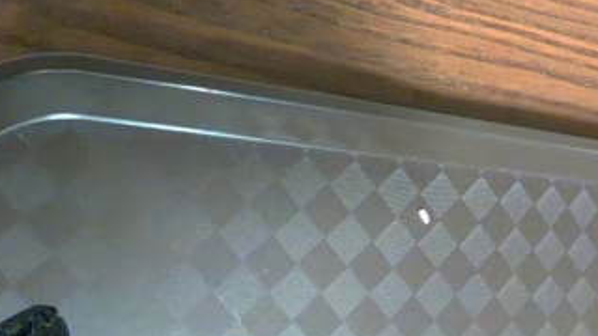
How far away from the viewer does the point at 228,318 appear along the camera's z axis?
0.627 feet

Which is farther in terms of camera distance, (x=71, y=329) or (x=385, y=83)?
(x=385, y=83)

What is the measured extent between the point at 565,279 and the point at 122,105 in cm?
18.0

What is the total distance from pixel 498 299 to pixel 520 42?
0.103 metres

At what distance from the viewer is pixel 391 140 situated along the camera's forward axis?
209 mm

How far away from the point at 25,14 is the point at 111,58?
0.026m

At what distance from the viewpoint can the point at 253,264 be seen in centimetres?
19.4

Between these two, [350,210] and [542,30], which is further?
[542,30]

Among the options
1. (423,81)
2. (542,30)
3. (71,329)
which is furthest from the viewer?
(542,30)

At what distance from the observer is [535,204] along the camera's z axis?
0.771 feet

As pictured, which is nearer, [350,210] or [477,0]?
[350,210]

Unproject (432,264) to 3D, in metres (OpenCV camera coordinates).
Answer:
(0.048, 0.034, 0.217)

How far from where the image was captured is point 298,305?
0.653 ft

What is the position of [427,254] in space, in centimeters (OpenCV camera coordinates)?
(4.6, 3.1, 21.7)

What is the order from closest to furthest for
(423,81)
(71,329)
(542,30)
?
1. (71,329)
2. (423,81)
3. (542,30)

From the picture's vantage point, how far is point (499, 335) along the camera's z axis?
22.7 centimetres

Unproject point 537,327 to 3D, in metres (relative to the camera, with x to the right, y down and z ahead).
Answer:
(0.093, 0.062, 0.233)

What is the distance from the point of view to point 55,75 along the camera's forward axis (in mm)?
167

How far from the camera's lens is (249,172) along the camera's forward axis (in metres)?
0.195

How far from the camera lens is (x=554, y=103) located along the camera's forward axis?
0.243 metres

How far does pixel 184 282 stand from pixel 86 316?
0.028 metres

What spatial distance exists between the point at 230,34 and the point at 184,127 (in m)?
0.034

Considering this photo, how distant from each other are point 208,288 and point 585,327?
15.6 cm
